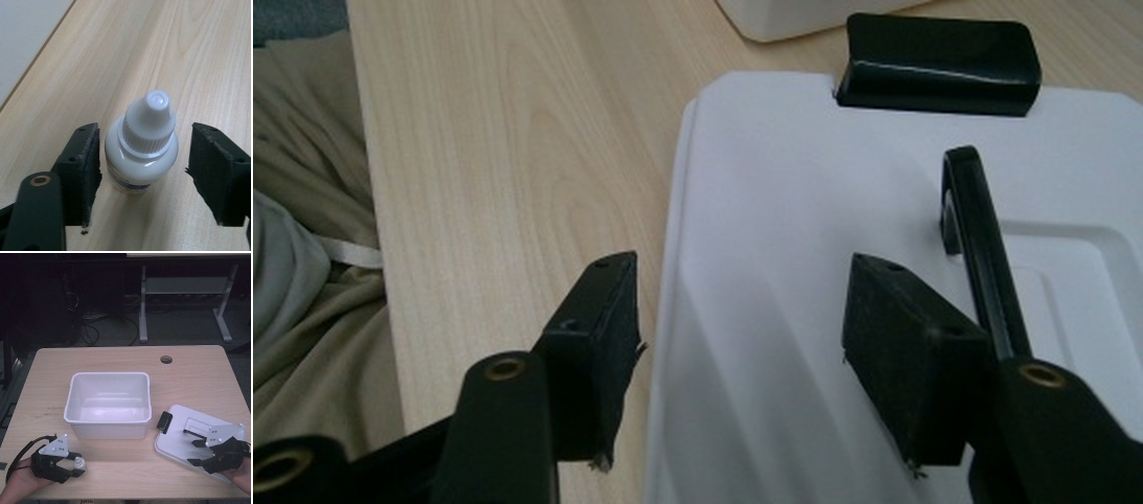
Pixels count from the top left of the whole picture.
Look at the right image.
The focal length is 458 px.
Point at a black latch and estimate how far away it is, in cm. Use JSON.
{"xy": [938, 63], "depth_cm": 15.7}
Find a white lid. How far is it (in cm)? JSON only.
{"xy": [841, 211], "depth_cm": 14.5}
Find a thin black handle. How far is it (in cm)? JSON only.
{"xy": [976, 240], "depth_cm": 10.0}
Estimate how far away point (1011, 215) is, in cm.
14.6
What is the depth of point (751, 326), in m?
0.129
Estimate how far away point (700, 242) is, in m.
0.139
